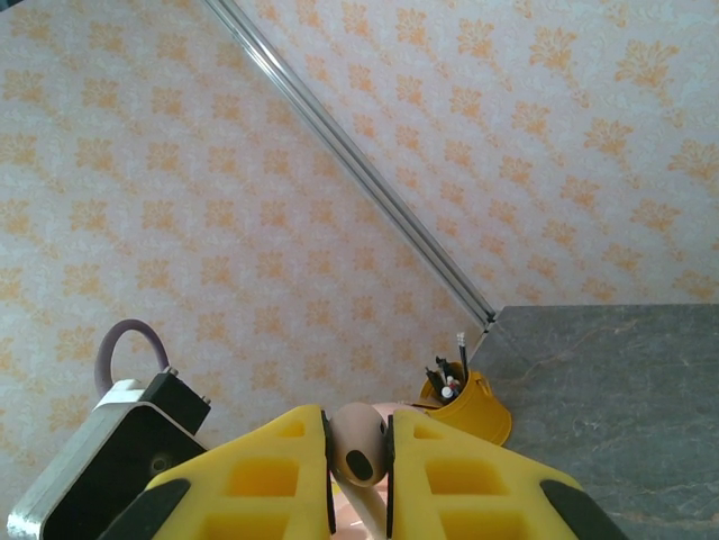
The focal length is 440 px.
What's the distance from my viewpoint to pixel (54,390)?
60.9 centimetres, roughly.
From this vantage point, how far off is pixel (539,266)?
Its depth is about 76.2 centimetres.
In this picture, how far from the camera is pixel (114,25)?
That's 69.1 centimetres.
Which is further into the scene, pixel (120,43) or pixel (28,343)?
Pixel (120,43) sits farther back.
